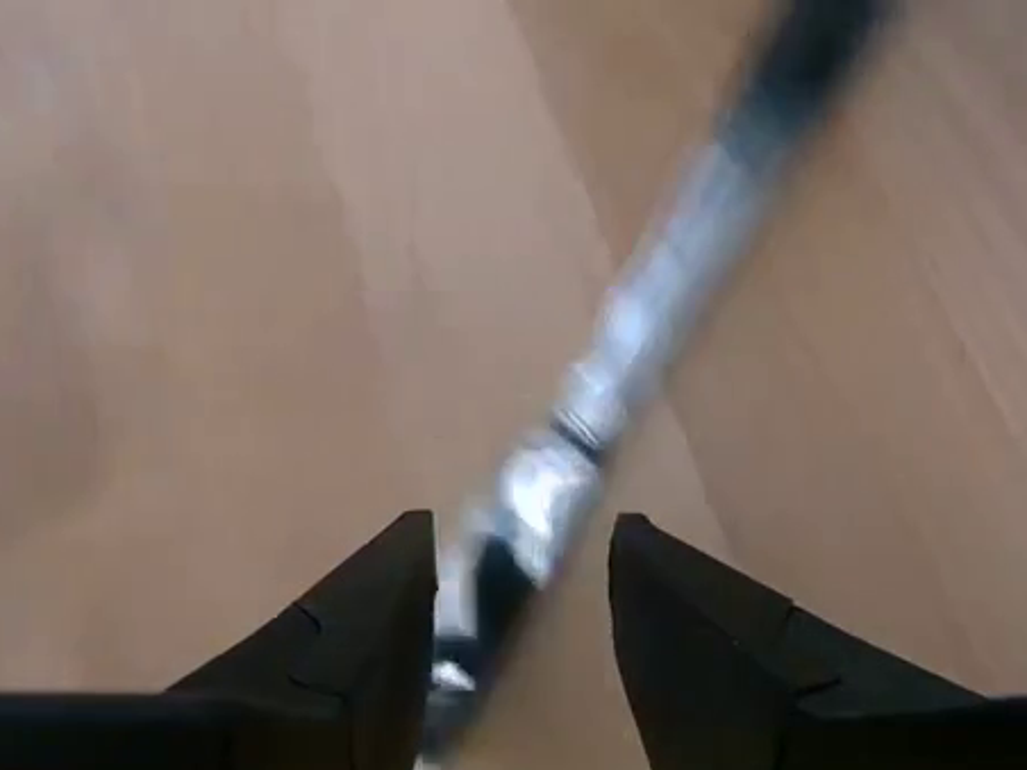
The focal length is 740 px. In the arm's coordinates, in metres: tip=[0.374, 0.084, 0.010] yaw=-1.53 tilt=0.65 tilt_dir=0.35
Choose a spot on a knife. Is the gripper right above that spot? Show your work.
Knife: at (519, 514)
Where the gripper would land: (546, 553)
Offset right in the image ≈ -0.005 m
Offset up in the image ≈ 0.006 m
Image right, in the arm's axes = (cos(yaw), sin(yaw)) = (cos(-1.53), sin(-1.53)) = (0.041, -0.999)
Image up, in the arm's axes = (-sin(yaw), cos(yaw)) = (0.999, 0.041)
Move = offset right × image right + offset up × image up = -0.005 × (0.041, -0.999) + 0.006 × (0.999, 0.041) = (0.006, 0.005) m
New position = tip + move = (0.374, 0.084) + (0.006, 0.005) = (0.380, 0.089) m
Length of the move = √(0.006² + 0.005²) = 0.008 m
Lined up (within 0.02 m)? 0.008 < 0.02, so yes
